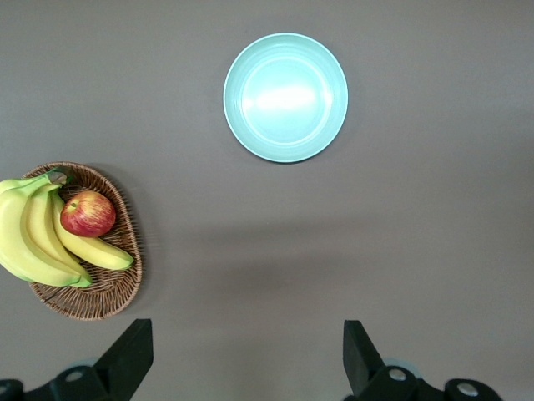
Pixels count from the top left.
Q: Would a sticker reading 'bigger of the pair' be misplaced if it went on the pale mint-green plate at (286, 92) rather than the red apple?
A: no
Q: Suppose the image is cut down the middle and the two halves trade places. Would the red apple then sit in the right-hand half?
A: yes
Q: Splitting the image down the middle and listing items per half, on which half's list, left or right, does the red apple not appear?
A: right
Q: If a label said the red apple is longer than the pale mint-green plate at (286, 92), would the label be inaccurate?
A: yes
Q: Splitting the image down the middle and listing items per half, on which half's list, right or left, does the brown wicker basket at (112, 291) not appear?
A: right
